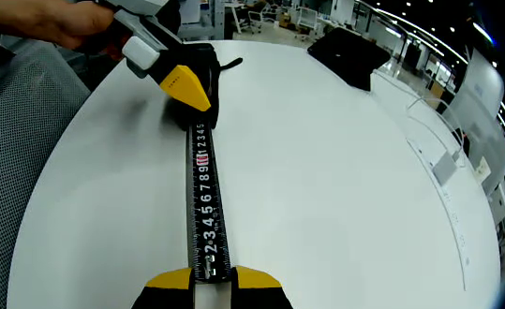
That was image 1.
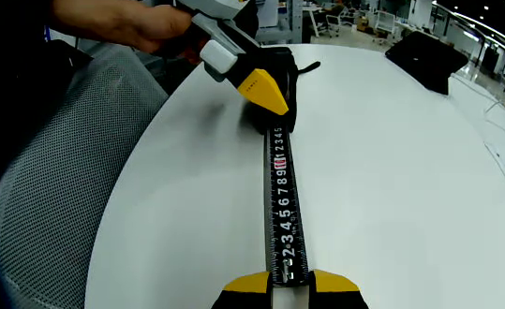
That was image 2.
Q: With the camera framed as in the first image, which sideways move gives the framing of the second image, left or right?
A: left
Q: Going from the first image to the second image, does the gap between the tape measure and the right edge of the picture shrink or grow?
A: shrink
